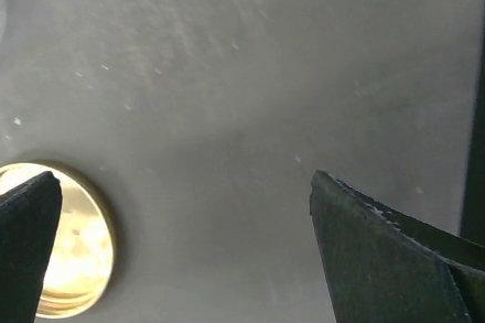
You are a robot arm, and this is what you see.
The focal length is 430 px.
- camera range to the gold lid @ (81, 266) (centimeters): 22.9
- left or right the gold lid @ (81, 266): left
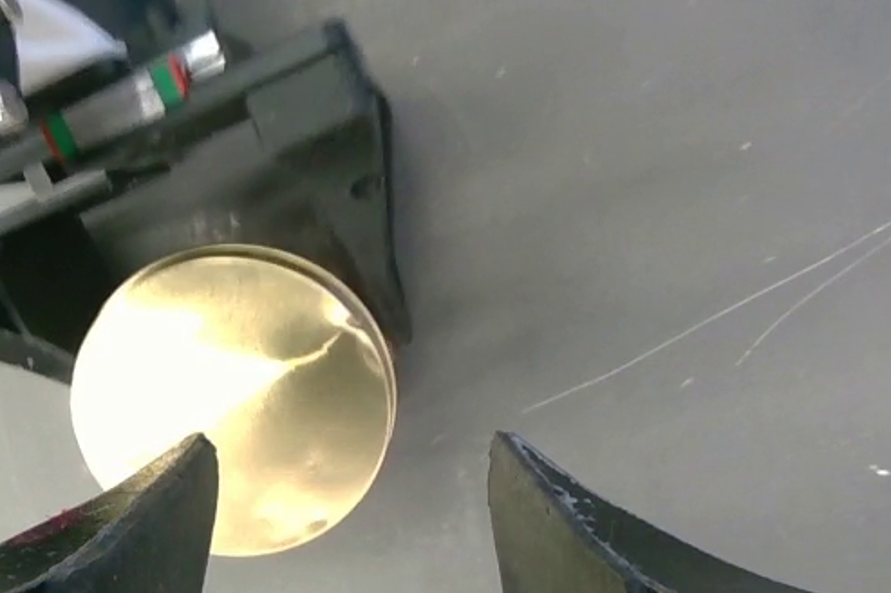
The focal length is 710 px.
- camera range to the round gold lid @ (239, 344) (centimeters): 18.1
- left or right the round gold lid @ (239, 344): left
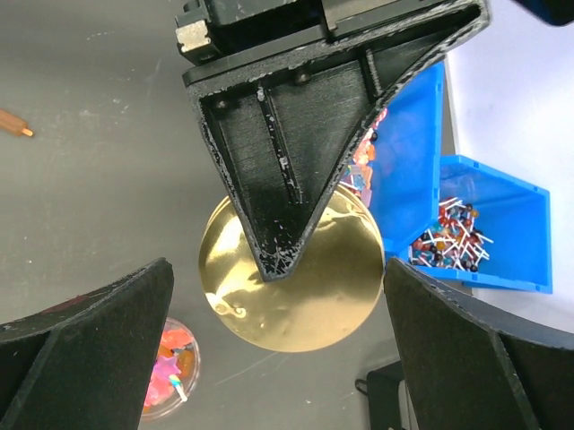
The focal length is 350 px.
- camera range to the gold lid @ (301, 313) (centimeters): 15.9
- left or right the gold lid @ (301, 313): right
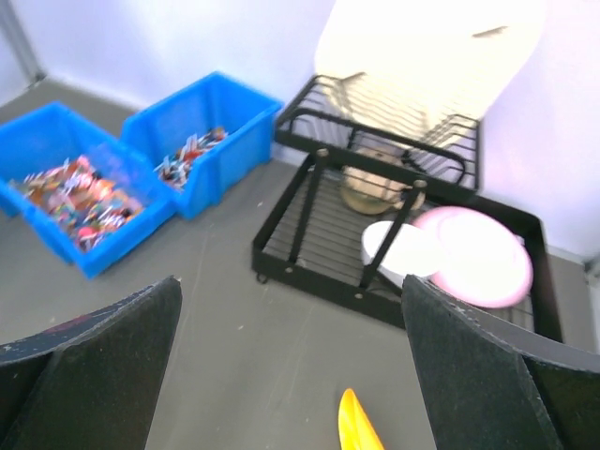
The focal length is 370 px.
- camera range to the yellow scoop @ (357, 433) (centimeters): 37.6
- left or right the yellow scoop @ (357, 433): right
